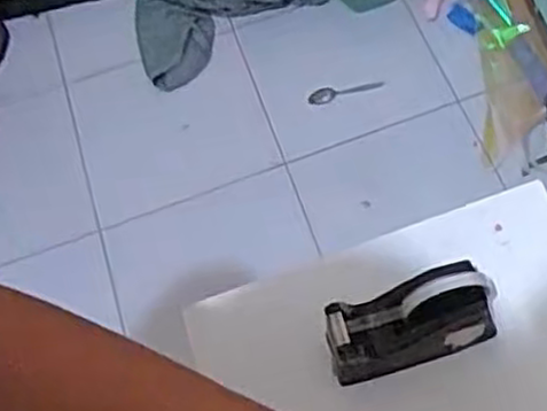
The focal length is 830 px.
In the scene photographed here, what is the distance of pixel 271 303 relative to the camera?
0.866m

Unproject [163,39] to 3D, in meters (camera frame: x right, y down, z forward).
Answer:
(-0.231, -0.357, 1.811)

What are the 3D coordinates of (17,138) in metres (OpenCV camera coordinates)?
(-0.516, -0.141, 1.791)

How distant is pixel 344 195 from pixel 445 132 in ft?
0.836

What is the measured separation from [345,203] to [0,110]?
74.4 cm

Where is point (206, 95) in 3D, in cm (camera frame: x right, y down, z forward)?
(-13.6, -23.2, 177.2)

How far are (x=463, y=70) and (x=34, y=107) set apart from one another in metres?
0.906

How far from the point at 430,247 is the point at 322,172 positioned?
0.859 metres

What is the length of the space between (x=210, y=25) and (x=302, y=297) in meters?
1.075

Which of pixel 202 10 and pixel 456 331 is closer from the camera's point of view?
pixel 456 331

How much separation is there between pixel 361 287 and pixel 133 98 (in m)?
1.052

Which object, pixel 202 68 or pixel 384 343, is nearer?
pixel 384 343

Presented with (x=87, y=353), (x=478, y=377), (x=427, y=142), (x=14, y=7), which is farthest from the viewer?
(x=14, y=7)

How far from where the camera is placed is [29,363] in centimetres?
44.9

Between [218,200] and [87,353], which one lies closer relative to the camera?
[87,353]

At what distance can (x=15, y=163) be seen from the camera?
1781 mm

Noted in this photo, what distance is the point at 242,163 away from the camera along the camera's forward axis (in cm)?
171.8

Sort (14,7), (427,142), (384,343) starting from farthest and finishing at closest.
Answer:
(14,7) > (427,142) > (384,343)

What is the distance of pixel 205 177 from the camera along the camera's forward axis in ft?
5.622

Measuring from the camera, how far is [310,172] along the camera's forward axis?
5.590 feet

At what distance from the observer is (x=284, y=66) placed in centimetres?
176.5

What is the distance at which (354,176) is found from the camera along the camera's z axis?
5.507 feet

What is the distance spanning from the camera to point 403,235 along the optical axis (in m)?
0.854
